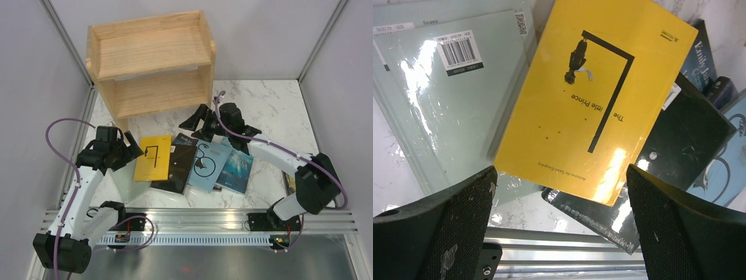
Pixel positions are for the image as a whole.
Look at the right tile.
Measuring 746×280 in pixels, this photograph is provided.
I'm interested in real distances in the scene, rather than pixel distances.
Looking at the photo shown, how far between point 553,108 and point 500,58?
0.229ft

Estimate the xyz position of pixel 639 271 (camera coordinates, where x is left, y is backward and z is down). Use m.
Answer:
(-0.158, -0.470, 0.271)

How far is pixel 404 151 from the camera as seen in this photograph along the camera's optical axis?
218mm

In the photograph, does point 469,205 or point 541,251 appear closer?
point 469,205

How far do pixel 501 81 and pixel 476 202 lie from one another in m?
0.143

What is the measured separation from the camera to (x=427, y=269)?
7.4cm

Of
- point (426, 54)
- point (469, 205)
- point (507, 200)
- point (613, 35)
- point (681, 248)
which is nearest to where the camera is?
point (681, 248)

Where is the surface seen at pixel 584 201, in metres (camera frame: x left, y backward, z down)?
(-0.026, -0.280, 0.075)

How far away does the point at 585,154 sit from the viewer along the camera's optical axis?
0.248 metres

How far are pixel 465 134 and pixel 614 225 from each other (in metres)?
0.212

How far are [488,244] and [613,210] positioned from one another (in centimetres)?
17.5

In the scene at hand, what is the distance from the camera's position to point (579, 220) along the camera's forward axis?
0.286 meters

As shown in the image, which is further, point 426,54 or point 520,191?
point 520,191

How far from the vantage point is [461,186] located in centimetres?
10.5

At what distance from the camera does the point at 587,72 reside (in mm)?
227

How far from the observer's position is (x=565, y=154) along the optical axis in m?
0.244

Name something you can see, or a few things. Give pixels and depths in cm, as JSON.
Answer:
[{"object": "pale grey-green book", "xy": [443, 105], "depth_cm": 21.4}]

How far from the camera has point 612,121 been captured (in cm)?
24.5
